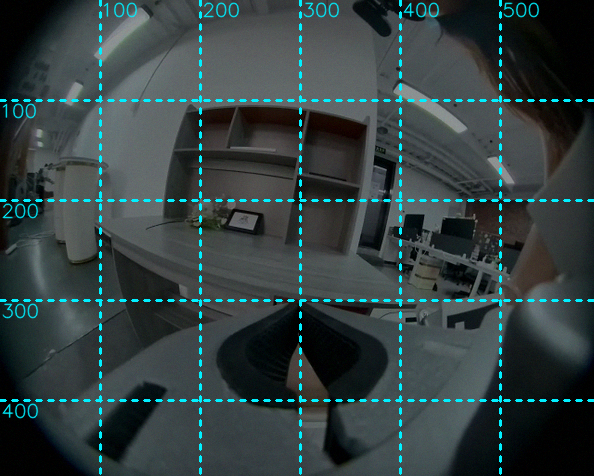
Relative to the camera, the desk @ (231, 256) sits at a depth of 312 mm.
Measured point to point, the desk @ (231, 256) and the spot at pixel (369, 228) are 3850 mm apart.
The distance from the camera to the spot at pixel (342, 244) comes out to 601 mm.
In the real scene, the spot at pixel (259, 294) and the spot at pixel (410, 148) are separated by 4320 mm, point to point.
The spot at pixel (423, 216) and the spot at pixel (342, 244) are 2895 mm apart.
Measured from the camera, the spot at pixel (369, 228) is 3523 mm away.
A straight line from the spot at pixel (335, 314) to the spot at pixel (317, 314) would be 12 mm long.
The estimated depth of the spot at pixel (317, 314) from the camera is 86 mm.
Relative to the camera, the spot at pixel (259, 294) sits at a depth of 266 mm.
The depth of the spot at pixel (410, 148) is 2559 mm.
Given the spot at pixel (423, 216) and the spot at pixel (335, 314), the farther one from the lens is the spot at pixel (423, 216).
